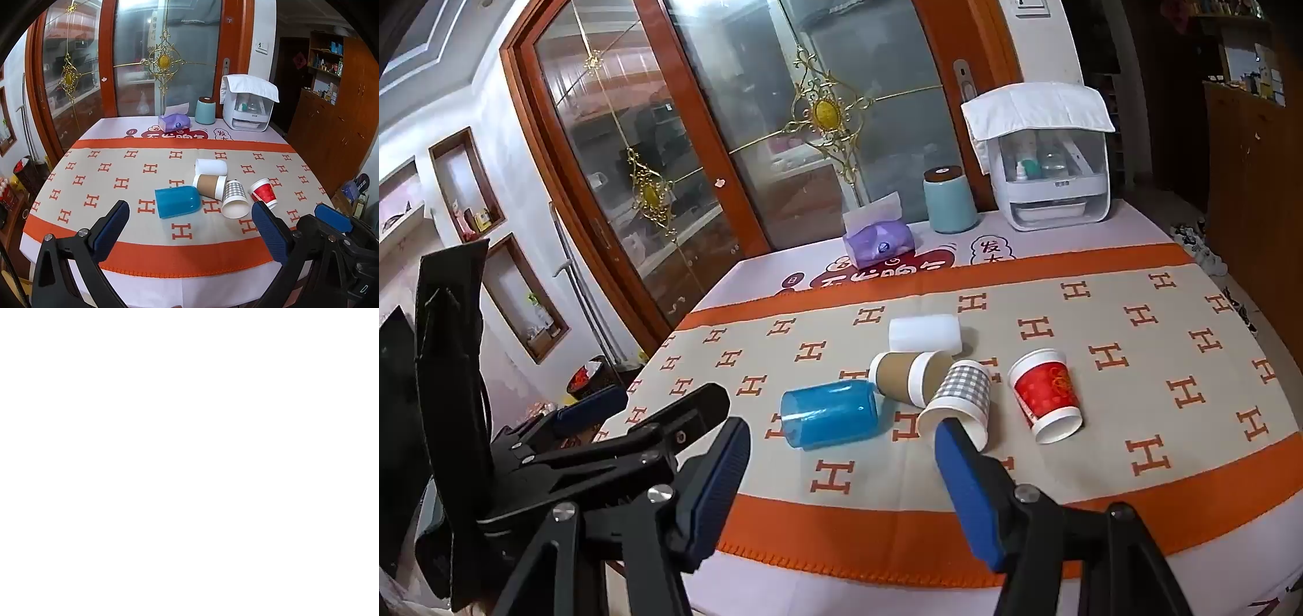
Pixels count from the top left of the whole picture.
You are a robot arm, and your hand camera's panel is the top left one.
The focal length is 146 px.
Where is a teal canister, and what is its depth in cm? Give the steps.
Position in the image: (205, 111)
Edge pixels: (195, 110), (215, 111)
Apparent size = √((215 - 195)² + (111 - 110)²) = 20 px
Real size ≈ 10.5 cm
Depth = focal length × real size / apparent size = 146 × 10.5 / 20 = 76.7 cm
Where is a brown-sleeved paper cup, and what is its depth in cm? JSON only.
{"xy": [209, 186], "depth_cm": 35.9}
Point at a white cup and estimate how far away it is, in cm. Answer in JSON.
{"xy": [211, 167], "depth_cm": 41.6}
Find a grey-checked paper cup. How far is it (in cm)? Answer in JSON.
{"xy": [234, 199], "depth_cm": 31.5}
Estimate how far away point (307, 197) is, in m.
0.391
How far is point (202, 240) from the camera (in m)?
0.296
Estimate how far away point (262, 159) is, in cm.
55.2
